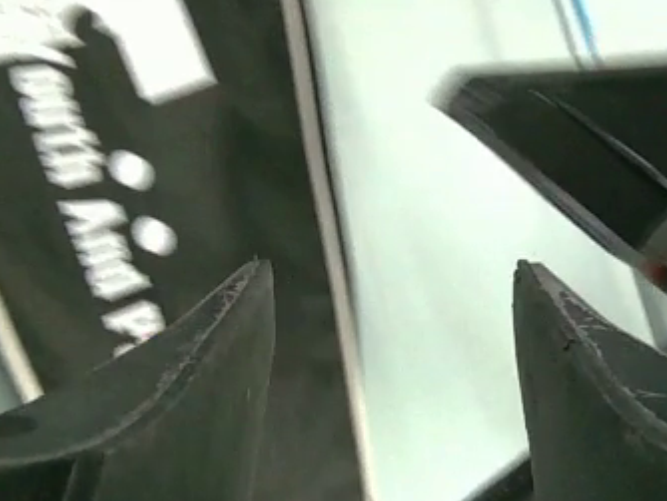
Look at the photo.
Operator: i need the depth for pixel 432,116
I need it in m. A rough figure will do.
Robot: 0.44 metres
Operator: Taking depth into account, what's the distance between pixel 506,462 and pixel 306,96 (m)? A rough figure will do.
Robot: 0.24 metres
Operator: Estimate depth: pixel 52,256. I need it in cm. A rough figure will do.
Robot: 27 centimetres
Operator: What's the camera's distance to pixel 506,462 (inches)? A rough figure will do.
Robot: 17 inches
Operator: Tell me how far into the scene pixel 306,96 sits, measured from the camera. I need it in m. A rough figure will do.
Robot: 0.32 metres
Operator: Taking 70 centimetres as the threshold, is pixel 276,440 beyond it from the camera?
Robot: no
